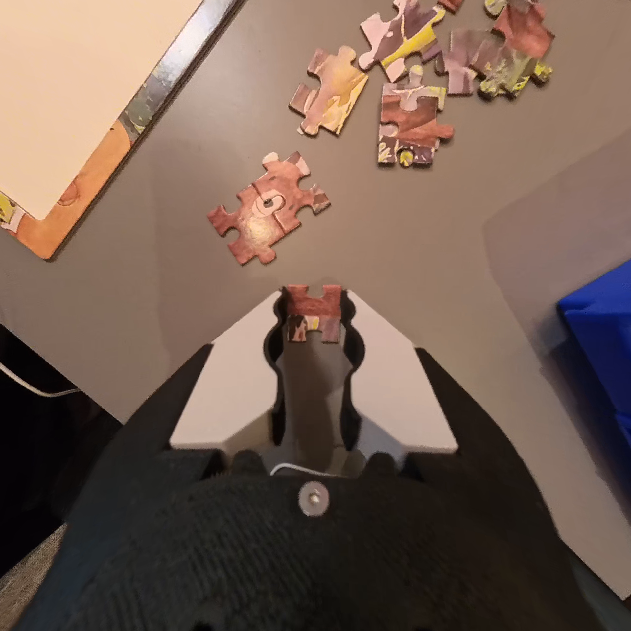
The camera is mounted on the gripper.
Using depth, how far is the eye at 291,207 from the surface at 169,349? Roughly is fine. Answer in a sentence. The distance separating the eye at 291,207 and the surface at 169,349 is roughly 11 cm.
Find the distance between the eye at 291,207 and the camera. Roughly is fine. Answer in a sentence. The estimated depth of the eye at 291,207 from the camera is 15 cm.
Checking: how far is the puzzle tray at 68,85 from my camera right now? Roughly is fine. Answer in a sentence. From the viewpoint of this photo, the puzzle tray at 68,85 is 14 cm away.
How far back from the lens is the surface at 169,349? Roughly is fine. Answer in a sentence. From the viewpoint of this photo, the surface at 169,349 is 16 cm away.
